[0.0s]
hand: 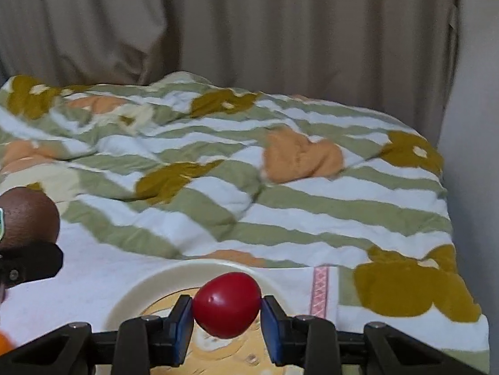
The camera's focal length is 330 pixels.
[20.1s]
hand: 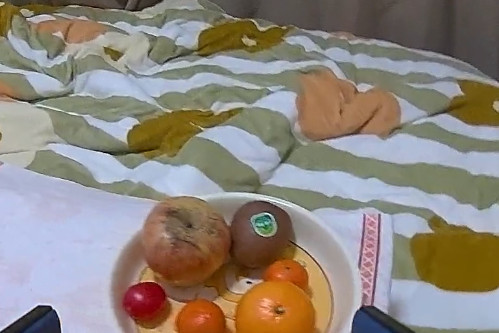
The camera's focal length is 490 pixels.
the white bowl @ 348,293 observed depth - 36.2 cm
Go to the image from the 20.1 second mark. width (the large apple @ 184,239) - 7.0 cm
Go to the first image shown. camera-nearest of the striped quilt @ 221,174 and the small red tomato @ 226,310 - The small red tomato
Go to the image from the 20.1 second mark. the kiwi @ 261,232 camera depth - 39.2 cm
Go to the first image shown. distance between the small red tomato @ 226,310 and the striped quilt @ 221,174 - 64.5 cm
